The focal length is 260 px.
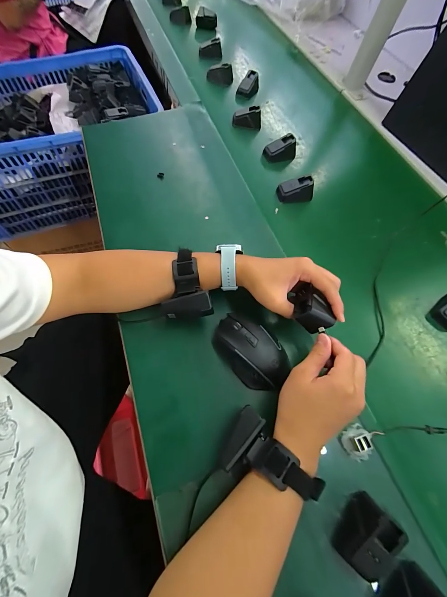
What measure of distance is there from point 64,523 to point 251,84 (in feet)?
3.06

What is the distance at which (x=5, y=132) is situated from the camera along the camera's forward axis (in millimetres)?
688

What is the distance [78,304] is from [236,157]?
0.49 m

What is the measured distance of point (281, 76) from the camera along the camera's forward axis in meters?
0.88

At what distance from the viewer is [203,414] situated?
1.185 ft

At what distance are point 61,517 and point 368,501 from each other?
1.176 feet

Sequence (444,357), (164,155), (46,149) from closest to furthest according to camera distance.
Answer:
(444,357)
(164,155)
(46,149)

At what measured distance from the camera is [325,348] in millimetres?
339

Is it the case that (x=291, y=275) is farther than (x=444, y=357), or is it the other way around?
(x=444, y=357)

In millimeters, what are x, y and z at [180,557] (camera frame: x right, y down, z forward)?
(-45, 253, 280)

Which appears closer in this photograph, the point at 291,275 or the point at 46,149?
the point at 291,275

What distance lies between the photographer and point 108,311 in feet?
1.27

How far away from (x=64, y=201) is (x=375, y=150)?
0.86 m

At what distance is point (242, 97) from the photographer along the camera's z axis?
26.19 inches

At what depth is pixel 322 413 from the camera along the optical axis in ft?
0.98

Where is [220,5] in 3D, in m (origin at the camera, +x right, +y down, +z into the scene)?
(-0.015, -1.167, 0.957)

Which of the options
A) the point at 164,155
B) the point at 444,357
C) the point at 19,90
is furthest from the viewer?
the point at 19,90

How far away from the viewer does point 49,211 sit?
756mm

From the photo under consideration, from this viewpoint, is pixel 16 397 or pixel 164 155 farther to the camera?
pixel 164 155

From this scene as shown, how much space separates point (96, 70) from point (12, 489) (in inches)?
41.09

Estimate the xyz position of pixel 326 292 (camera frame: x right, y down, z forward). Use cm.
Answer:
(12.8, -1.1, 34.6)

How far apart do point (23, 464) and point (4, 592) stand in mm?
98

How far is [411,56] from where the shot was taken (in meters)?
0.71
